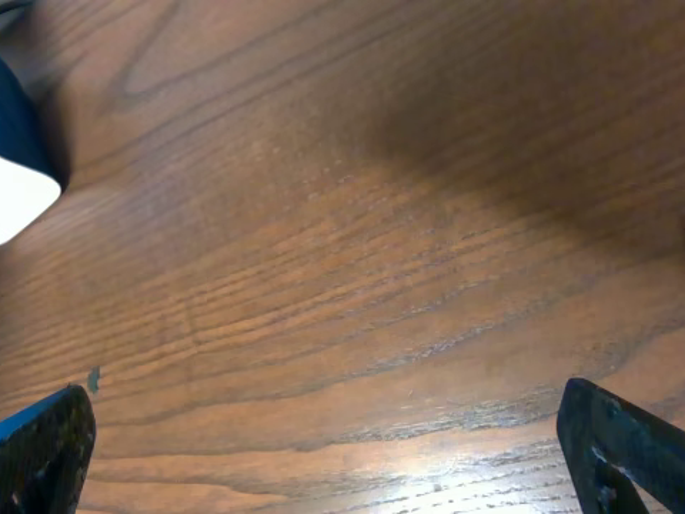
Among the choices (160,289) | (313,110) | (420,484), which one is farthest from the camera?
(160,289)

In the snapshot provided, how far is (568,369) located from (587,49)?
0.124 meters

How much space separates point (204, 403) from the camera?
0.242 m

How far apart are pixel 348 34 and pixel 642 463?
206 mm

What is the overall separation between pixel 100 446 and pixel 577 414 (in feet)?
0.890

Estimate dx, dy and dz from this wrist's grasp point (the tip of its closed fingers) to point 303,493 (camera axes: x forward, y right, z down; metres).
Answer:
(0.124, -0.013, 0.078)

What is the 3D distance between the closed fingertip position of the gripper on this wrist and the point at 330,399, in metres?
0.125

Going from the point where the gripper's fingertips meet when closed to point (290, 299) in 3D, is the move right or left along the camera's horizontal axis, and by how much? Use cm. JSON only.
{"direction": "left", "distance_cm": 2.0}

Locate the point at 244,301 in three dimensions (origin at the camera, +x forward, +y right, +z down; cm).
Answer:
(23.6, -5.0, 2.3)

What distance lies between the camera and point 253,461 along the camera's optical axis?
9.03 inches

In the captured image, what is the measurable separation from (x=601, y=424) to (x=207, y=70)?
0.805 ft

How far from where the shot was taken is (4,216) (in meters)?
0.283

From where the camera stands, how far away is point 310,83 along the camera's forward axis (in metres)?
0.228

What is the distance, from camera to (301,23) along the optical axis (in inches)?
9.12

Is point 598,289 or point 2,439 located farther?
point 598,289

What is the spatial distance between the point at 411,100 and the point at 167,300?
166 millimetres

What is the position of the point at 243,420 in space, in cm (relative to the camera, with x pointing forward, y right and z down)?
(23.3, -5.1, 8.3)

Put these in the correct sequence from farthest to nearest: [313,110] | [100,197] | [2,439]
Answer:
[100,197] > [313,110] > [2,439]

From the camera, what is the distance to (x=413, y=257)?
20.5cm

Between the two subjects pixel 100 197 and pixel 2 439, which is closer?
pixel 2 439

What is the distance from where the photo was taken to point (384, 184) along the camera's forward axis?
0.212 meters

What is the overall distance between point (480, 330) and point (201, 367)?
0.144 metres

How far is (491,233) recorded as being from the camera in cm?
19.4

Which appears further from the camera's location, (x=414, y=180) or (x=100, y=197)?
(x=100, y=197)

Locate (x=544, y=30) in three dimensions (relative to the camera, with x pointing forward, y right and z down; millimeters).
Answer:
(190, 81, -91)

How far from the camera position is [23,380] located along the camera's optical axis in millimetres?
298

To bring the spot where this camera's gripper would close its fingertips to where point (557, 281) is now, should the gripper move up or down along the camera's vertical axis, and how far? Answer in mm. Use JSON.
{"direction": "up", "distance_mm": 25}
